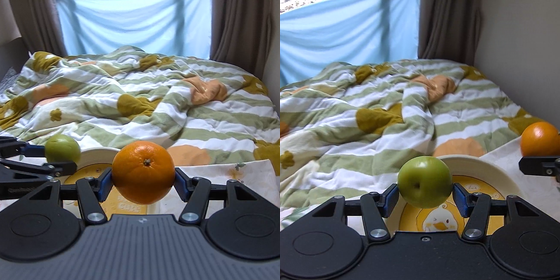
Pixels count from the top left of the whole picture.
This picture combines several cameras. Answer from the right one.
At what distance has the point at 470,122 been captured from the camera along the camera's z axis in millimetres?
572

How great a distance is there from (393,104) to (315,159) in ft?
1.197

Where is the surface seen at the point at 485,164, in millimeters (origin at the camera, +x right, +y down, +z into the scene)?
(93, 34, 210)

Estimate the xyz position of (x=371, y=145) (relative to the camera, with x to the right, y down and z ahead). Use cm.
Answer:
(-15.2, 1.6, 49.3)

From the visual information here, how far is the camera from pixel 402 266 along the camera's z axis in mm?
41

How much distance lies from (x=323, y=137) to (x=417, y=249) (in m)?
0.539

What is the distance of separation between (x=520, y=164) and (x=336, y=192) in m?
0.405

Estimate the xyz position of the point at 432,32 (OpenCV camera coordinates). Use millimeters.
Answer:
(84, -787, 973)

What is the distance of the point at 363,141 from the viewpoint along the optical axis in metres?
0.507

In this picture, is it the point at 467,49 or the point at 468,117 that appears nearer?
the point at 468,117

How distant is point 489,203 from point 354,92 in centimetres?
79.5

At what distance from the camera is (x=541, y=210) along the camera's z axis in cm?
18.9

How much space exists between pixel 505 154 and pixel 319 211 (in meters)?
0.308

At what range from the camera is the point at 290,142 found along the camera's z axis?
1.398ft

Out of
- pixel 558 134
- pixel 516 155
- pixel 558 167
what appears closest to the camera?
pixel 558 167

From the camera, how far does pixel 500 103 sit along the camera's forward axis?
2.272ft

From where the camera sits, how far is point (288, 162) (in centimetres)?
39.9

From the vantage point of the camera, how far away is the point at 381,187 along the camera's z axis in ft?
1.222

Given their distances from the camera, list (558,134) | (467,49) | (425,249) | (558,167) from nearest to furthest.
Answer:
(425,249) → (558,167) → (558,134) → (467,49)

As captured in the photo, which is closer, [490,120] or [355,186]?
[355,186]

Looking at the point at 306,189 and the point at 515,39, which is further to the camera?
the point at 515,39

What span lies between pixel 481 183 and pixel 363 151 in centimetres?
37.7

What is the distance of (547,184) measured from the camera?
222mm
